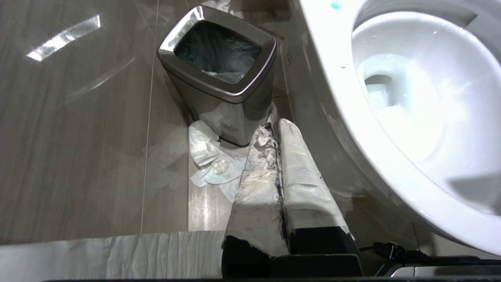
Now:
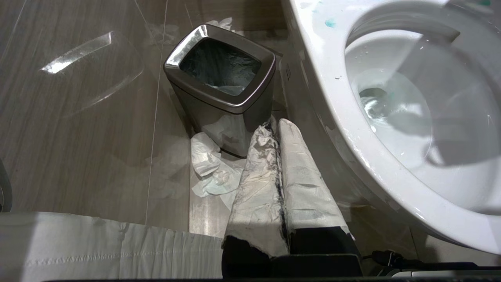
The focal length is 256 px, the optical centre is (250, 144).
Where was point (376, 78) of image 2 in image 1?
[384, 65]
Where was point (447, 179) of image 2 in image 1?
[455, 173]
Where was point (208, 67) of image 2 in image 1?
[205, 51]
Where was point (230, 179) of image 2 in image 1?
[230, 169]
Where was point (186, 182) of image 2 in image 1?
[184, 171]
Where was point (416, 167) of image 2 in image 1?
[423, 160]
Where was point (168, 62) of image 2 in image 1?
[162, 47]
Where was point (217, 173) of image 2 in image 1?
[216, 162]
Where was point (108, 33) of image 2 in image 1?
[96, 16]
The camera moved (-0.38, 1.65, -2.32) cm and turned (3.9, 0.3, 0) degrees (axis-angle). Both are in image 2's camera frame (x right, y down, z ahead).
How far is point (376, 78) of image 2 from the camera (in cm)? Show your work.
Match in image 1: (384, 65)
Lens distortion: small
With the camera's turn undone = (384, 65) rotated by (-3.9, -0.3, 0) degrees = (380, 84)
Shift in y = 84 - 78 = 6 px, too small to triangulate
Depth: about 58.6 cm
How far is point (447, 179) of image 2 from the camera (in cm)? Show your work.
Match in image 1: (455, 173)
Lens distortion: small
With the camera's turn undone = (455, 173) rotated by (-3.9, -0.3, 0) degrees = (455, 191)
Shift in y = 191 - 179 = 12 px
Pixels from centre = 191 - 144 = 47 px
Depth = (focal length * move down - pixels from centre * move ahead) / shift = (256 * 1.65 - 47 * (-2.32)) / 12 = (422.4 - (-109.04)) / 12 = 531.44 / 12 = 44.3 cm
